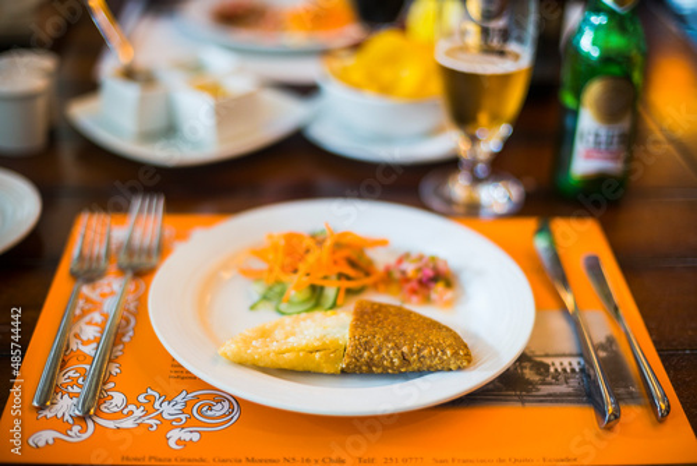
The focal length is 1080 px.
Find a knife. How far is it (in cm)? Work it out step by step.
Location: (581, 334)
Endpoints: (540, 222), (612, 423)
Apparent size = sqrt((612 - 540)**2 + (423 - 222)**2) = 214 px
Actual size ~ 14.4 cm
Depth = focal length * actual size / apparent size = 1080 * 14.4 / 214 = 72.7 cm
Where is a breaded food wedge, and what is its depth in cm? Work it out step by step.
Location: (353, 342)
Endpoints: (219, 350), (464, 342)
Apparent size = sqrt((464 - 219)**2 + (350 - 342)**2) = 245 px
Actual size ~ 16.3 cm
Depth = focal length * actual size / apparent size = 1080 * 16.3 / 245 = 71.9 cm
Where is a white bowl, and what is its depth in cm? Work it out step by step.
Location: (379, 110)
Endpoints: (322, 99), (439, 124)
Apparent size = sqrt((439 - 322)**2 + (124 - 99)**2) = 120 px
Actual size ~ 11.3 cm
Depth = focal length * actual size / apparent size = 1080 * 11.3 / 120 = 101.7 cm
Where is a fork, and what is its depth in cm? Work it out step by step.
Location: (130, 264)
Endpoints: (82, 415), (158, 194)
Apparent size = sqrt((158 - 82)**2 + (415 - 194)**2) = 234 px
Actual size ~ 18.5 cm
Depth = focal length * actual size / apparent size = 1080 * 18.5 / 234 = 85.4 cm
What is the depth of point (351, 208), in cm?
88.3
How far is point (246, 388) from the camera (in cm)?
68.2
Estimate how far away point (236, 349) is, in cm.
71.1
